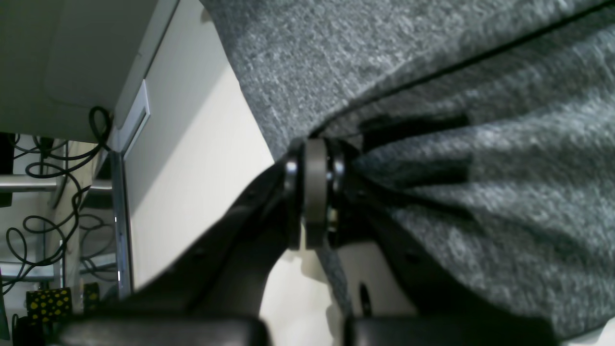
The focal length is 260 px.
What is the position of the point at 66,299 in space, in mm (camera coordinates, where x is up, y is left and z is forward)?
(-314, 626, 649)

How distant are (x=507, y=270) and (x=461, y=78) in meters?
0.077

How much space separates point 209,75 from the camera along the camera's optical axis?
0.892ft

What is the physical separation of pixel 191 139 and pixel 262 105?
0.414 ft

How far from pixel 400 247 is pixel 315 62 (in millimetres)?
143

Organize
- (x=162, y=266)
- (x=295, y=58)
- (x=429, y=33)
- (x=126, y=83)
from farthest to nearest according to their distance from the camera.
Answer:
(x=126, y=83), (x=162, y=266), (x=295, y=58), (x=429, y=33)

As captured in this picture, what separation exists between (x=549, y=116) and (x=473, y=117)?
0.024 meters

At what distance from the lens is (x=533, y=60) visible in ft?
0.307

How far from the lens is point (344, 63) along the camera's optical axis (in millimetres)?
157

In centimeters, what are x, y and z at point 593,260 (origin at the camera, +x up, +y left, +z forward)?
(-2.7, -9.0, 8.2)

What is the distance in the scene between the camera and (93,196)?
486 mm

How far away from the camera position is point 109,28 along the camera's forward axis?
0.381 meters

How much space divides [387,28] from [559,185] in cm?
10.7

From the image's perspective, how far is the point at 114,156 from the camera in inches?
17.02

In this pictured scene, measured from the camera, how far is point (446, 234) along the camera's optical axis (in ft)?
0.359

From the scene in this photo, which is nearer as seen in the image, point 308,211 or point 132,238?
point 308,211

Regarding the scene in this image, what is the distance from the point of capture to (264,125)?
0.202 meters

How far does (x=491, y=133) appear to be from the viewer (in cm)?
9.8

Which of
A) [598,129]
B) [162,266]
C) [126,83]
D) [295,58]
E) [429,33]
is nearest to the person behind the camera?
[598,129]

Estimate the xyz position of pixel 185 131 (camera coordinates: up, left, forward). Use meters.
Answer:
(0.051, 0.147, 0.300)

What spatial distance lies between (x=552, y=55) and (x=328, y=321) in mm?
159

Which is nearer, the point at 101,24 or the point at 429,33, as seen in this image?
the point at 429,33

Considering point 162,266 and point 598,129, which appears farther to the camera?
point 162,266
